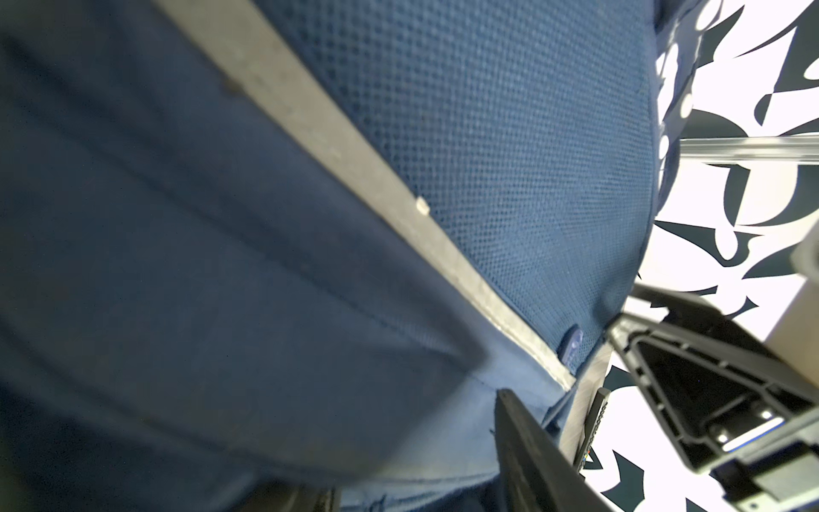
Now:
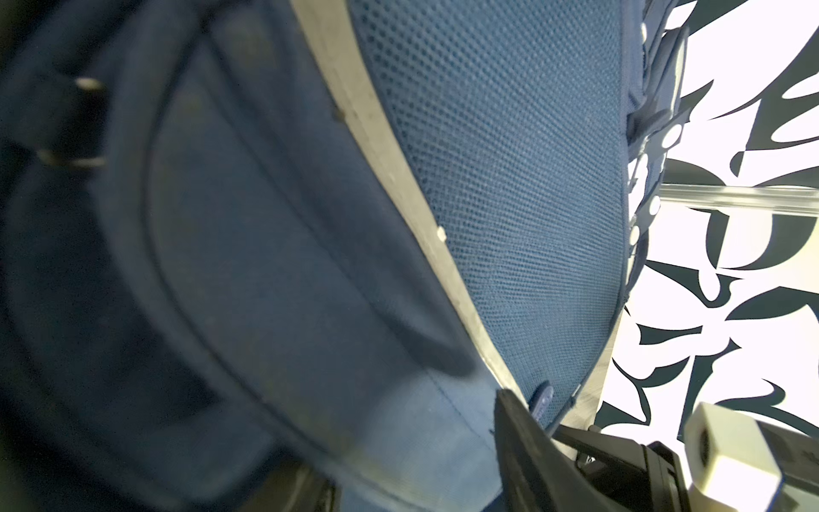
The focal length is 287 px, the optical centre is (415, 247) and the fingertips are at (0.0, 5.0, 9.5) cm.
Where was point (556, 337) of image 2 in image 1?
[581, 279]
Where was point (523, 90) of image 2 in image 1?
out of view
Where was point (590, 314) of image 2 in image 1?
[617, 247]
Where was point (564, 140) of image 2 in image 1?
out of view
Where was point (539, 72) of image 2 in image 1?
out of view
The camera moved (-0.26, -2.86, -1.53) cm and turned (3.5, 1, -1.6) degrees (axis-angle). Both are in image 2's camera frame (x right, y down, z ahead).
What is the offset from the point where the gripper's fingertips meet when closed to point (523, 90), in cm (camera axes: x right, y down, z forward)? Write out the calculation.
Match in image 1: out of view, so can't triangulate
Depth ≈ 7.7 cm
Right of the camera ≈ 2.9 cm
Down from the camera ≈ -4.0 cm
Offset = (right, down, depth) − fingertips = (2.9, -4.0, 7.7) − (0.0, 5.0, 9.5) = (2.9, -9.0, -1.8) cm
Would the fingertips close on that exact spot? no
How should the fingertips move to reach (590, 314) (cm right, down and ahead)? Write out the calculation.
Match in image 1: (617, 247)
Lens distortion: small, but non-square pixels can throw off triangulation
Depth ≈ 16.9 cm
Right of the camera ≈ 10.3 cm
Down from the camera ≈ 3.7 cm
Offset = (right, down, depth) − fingertips = (10.3, 3.7, 16.9) − (0.0, 5.0, 9.5) = (10.3, -1.3, 7.4) cm
Would the fingertips close on that exact spot? no
